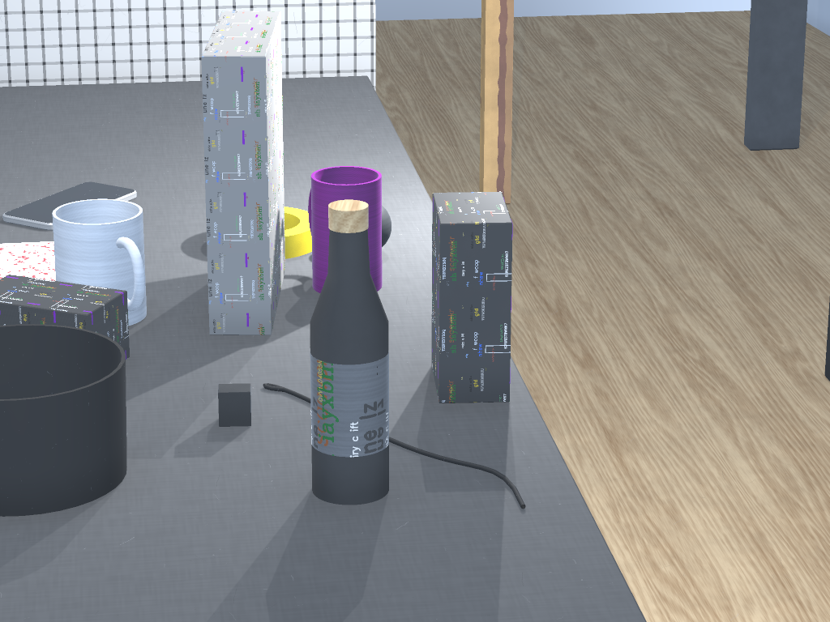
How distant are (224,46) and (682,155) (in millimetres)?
3293

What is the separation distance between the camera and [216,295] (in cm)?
211.5

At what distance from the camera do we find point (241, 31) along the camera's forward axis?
2137mm

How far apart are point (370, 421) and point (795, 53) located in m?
3.676

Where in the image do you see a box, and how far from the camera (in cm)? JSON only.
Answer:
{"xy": [471, 296], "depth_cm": 193.7}

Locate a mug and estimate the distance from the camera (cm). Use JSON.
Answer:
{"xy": [102, 249], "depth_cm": 211.2}

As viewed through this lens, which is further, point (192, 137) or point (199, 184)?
point (192, 137)

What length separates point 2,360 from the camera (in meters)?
1.870

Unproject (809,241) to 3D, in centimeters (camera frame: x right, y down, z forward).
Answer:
(79.8, -14.0, 465.8)

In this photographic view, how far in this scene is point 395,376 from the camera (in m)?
2.029

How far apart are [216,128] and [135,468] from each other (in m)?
0.372

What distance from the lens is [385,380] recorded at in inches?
68.97

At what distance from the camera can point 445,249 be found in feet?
6.304

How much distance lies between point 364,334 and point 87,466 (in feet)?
0.777

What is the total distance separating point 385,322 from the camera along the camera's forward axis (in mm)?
1741

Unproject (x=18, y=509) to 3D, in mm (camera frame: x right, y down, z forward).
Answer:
(-300, 150, 1740)

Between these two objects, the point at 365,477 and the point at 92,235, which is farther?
the point at 92,235

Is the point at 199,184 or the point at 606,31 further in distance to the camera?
the point at 606,31

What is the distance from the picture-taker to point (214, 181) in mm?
2079
